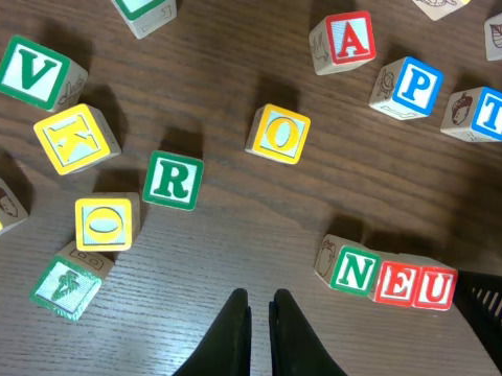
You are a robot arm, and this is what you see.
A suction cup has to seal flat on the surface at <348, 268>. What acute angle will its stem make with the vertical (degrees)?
0 degrees.
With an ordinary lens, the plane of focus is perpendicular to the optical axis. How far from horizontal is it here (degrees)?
11 degrees.
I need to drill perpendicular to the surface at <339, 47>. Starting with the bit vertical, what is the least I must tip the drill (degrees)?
2 degrees.
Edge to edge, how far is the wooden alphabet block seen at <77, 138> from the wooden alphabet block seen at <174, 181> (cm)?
2 cm.
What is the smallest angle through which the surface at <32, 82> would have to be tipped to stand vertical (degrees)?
89 degrees.
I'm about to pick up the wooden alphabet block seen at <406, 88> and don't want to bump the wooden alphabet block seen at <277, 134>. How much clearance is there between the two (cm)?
5 cm.
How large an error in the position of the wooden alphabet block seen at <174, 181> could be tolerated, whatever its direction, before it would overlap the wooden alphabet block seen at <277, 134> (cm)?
3 cm.
